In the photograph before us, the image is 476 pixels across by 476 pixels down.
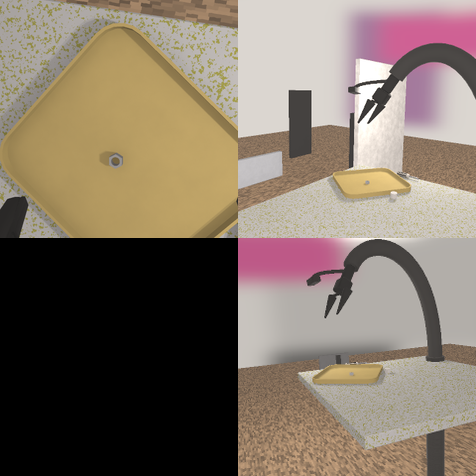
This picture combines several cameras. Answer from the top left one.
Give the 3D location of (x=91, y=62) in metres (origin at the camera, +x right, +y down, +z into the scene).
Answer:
(-0.034, -0.069, 0.363)

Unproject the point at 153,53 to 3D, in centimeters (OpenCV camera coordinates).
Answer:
(4.1, -7.7, 34.9)

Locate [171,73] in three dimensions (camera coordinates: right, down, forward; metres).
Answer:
(0.061, -0.053, 0.348)

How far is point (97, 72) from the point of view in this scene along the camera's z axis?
36.3 cm

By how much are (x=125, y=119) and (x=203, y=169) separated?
0.370 ft

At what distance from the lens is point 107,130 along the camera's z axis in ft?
1.217

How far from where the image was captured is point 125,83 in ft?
1.178

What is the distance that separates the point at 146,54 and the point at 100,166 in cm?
15.0

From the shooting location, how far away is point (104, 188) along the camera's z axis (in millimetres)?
382

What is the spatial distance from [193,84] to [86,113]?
13.3 centimetres

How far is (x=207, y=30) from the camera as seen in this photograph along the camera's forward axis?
33.8cm

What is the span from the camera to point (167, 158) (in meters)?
0.363

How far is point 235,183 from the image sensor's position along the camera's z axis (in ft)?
1.158

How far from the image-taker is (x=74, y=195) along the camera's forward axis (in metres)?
0.390

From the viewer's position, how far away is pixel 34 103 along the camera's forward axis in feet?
1.209
